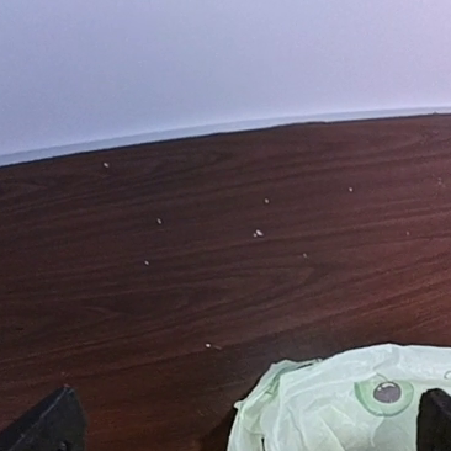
### The bag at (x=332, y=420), left or right of the fingertips, and how much?
1: 6.2 centimeters to the right 2: 6.2 centimeters to the left
1

### Where does the bag lie vertically with respect to the gripper's line of approach, according to the wrist camera?
1: 17.7 centimeters down 2: 17.7 centimeters up
1

### How far should the end effector advance along its axis to be level with the bag?
1: 2.8 centimeters 2: 5.9 centimeters 3: 12.3 centimeters
3

